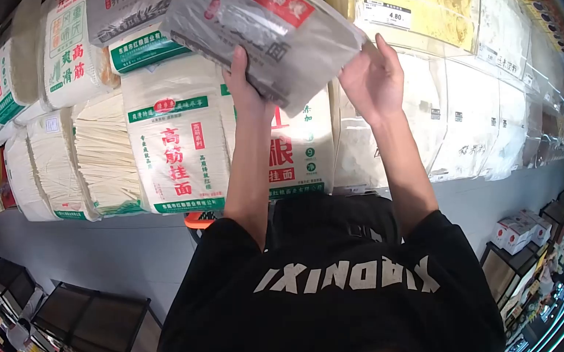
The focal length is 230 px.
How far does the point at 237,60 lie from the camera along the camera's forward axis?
0.838 feet

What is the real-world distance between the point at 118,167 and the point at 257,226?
1.398 ft

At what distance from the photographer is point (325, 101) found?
18.17 inches

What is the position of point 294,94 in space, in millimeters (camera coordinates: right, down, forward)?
(18, -111, 295)

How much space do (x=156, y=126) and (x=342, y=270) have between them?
1.522 feet

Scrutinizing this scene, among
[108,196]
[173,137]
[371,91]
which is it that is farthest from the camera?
[108,196]

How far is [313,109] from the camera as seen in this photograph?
0.459m

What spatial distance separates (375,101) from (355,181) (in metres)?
0.354

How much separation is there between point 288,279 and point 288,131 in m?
0.306

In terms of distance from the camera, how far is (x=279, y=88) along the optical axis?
28.9 centimetres

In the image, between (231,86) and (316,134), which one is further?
(316,134)

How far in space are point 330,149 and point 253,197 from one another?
0.736 feet

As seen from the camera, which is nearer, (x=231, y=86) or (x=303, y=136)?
(x=231, y=86)

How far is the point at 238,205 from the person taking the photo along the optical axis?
37.1 centimetres

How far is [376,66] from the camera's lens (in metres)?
0.259

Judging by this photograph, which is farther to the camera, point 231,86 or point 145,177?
point 145,177

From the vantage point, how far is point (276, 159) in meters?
0.492

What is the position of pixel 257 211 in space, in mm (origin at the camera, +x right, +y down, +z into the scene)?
(-42, 61, 385)

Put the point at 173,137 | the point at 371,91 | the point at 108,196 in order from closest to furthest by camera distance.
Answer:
the point at 371,91
the point at 173,137
the point at 108,196

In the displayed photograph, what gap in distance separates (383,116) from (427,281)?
23.9 cm

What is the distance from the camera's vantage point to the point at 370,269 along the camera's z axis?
274 mm

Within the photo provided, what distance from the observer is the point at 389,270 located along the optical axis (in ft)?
0.850

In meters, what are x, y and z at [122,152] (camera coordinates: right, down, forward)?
(-0.420, -0.067, 0.487)
